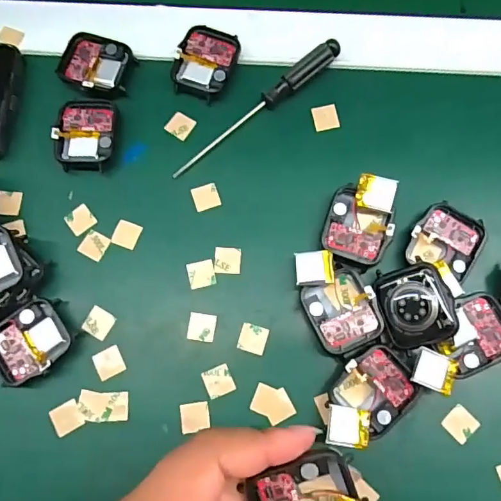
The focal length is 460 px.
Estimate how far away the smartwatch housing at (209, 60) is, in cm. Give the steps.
Endpoints: (215, 29), (193, 94)
Real size ≈ 4.4 cm
Apparent size = √((215 − 193)² + (94 − 29)²) = 69 px
Distance = focal length × real size ÷ apparent size = 460 × 4.4 ÷ 69 = 29.3 cm
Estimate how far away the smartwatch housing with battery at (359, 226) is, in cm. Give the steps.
Endpoints: (376, 175), (350, 263)
Real size ≈ 5.3 cm
Apparent size = √((376 − 350)² + (263 − 175)²) = 92 px
Distance = focal length × real size ÷ apparent size = 460 × 5.3 ÷ 92 = 26.5 cm
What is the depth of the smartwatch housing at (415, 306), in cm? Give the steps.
Endpoints: (405, 267), (430, 345)
Real size ≈ 4.4 cm
Apparent size = √((430 − 405)² + (345 − 267)²) = 82 px
Distance = focal length × real size ÷ apparent size = 460 × 4.4 ÷ 82 = 24.7 cm
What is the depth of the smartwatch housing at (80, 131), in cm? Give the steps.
Endpoints: (84, 100), (84, 169)
Real size ≈ 4.3 cm
Apparent size = 169 − 100 = 69 px
Distance = focal length × real size ÷ apparent size = 460 × 4.3 ÷ 69 = 28.7 cm
